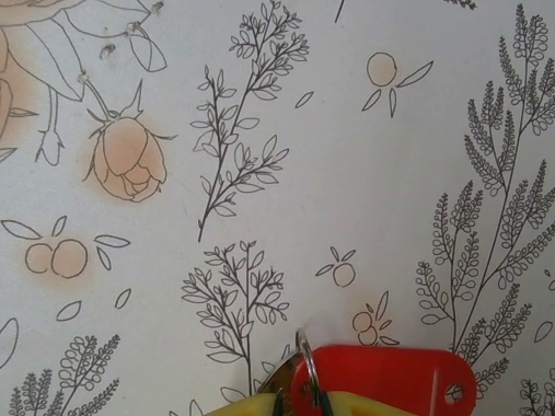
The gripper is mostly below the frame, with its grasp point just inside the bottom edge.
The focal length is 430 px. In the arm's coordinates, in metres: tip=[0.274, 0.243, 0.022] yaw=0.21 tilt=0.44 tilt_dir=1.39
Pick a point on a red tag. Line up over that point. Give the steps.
Red tag: at (409, 379)
Spot straight below the gripper: (296, 398)
Error right in the image ≈ 0.029 m
Error up in the image ≈ 0.003 m
Image right, in the arm's axes = (cos(yaw), sin(yaw)) = (cos(0.21), sin(0.21)) = (0.978, 0.208)
Image up, in the arm's axes = (-sin(yaw), cos(yaw)) = (-0.208, 0.978)
Move = error right · image right + error up · image up = 0.029 · (0.978, 0.208) + 0.003 · (-0.208, 0.978) = (0.028, 0.009) m
Target = tip + move = (0.274, 0.243) + (0.028, 0.009) = (0.302, 0.252) m
Length of the move = √(0.028² + 0.009²) = 0.029 m
Lined up already (within 0.02 m)? 0.029 ≥ 0.02, so no
